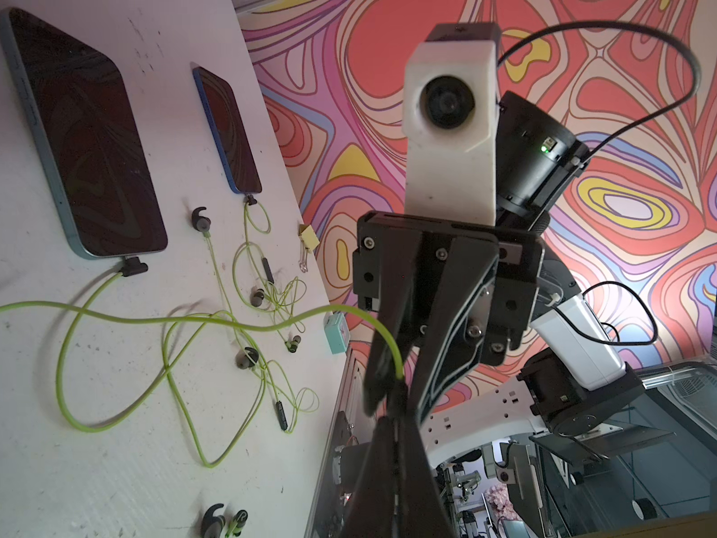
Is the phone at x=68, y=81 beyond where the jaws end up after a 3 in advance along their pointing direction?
yes
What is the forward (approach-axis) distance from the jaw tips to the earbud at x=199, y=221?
8.8 in
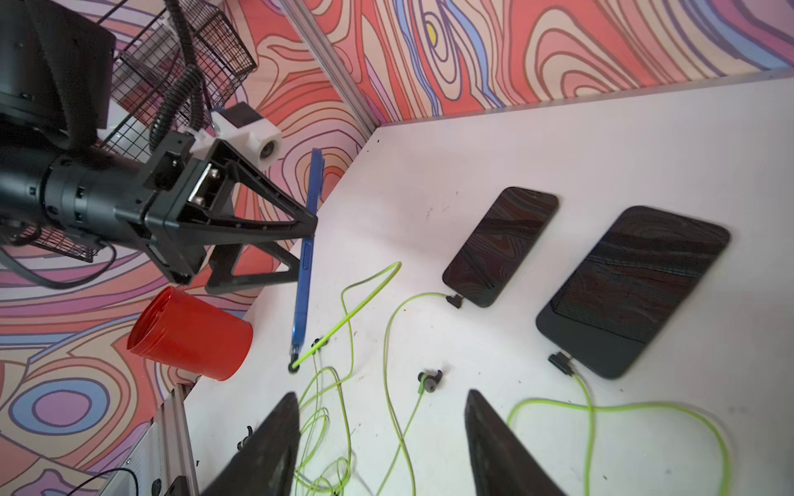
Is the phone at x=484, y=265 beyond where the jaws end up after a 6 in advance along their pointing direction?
yes
